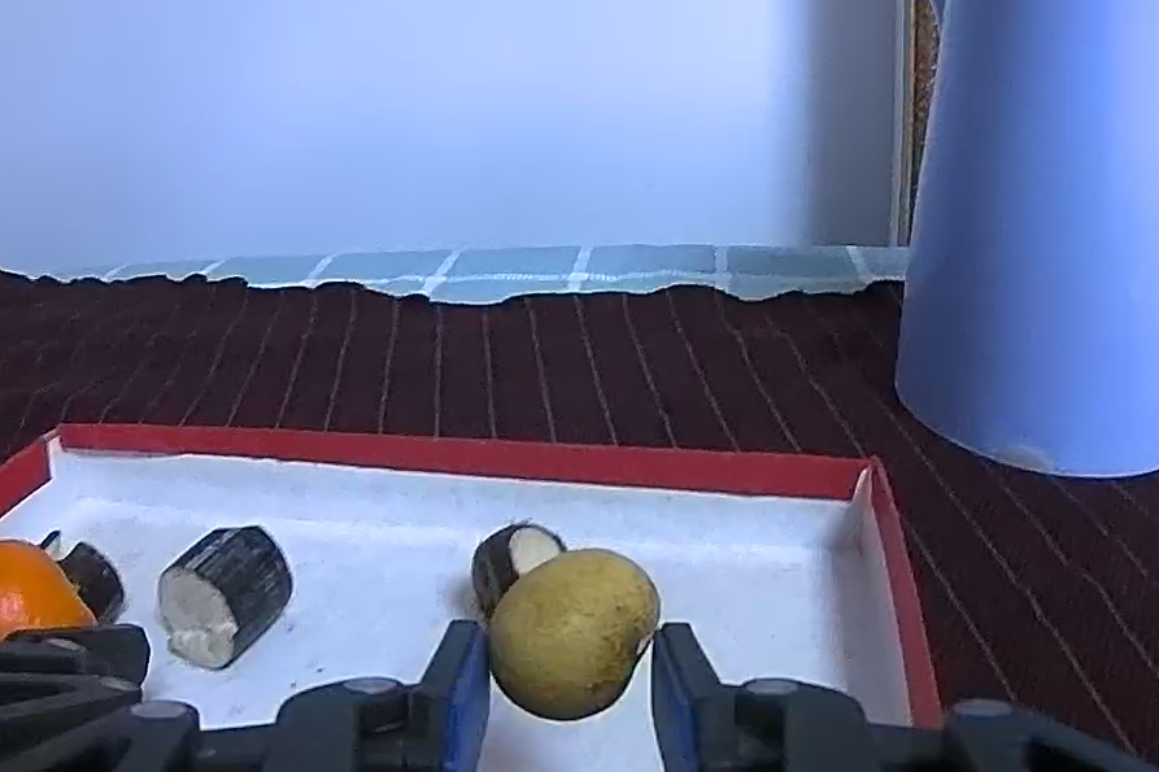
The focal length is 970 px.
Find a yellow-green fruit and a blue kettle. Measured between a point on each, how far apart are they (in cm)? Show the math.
Yellow-green fruit: at (570, 635), depth ~ 13.5 cm
Blue kettle: at (1081, 283), depth ~ 33.1 cm
Difference in the image plane ~ 21.1 cm
Depth difference = 33.1 - 13.5 = 19.6 cm
Total distance = sqrt(difference in the image plane**2 + depth difference**2) = sqrt(21.1**2 + 19.6**2) = 28.8 cm
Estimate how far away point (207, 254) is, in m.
0.975
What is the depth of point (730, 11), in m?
0.758
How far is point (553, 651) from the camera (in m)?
0.134
